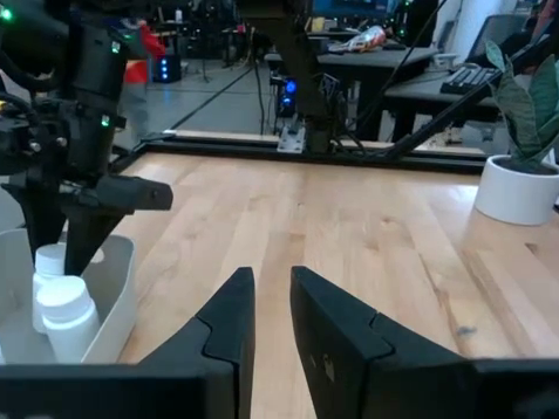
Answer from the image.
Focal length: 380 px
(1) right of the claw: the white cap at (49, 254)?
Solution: nope
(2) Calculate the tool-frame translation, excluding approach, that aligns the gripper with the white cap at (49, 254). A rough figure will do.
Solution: left by 17 cm / down by 9 cm
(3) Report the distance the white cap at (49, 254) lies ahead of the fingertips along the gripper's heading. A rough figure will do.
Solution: roughly 19 cm
